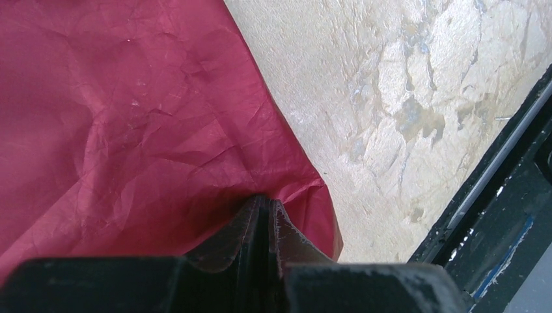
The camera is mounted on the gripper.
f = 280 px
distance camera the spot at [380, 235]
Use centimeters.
In this image, the depth of the spot at [380, 235] is roughly 20.3 centimeters.

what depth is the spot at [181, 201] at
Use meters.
The spot at [181, 201] sits 0.132 meters from the camera.

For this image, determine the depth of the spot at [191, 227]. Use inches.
From where the picture was taken, the spot at [191, 227] is about 5.4 inches away.

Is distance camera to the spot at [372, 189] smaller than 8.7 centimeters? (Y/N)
N.

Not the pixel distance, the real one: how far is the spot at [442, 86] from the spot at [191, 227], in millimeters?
The 3D distance between the spot at [442, 86] and the spot at [191, 227] comes to 187 millimeters.

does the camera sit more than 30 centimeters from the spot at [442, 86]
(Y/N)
N.

